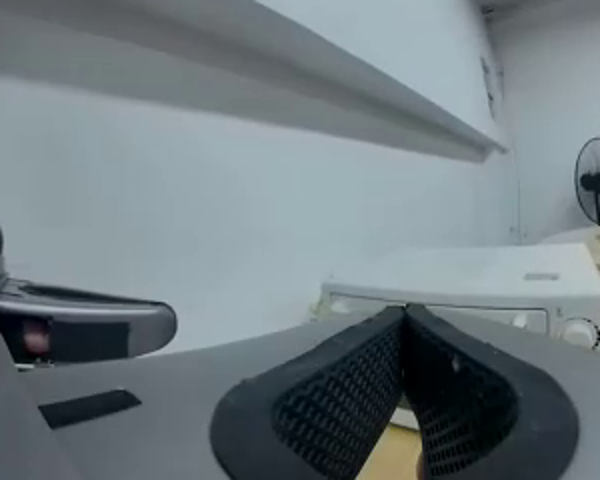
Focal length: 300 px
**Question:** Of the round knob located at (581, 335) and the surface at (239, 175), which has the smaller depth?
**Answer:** round knob located at (581, 335)

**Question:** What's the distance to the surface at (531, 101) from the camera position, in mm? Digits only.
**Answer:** 2258

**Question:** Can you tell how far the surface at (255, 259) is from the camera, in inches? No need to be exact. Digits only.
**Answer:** 26

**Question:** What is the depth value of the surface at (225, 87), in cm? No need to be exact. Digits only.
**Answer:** 58

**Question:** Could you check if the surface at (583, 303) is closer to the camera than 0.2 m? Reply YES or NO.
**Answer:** NO

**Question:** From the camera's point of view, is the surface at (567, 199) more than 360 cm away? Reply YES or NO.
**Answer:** NO

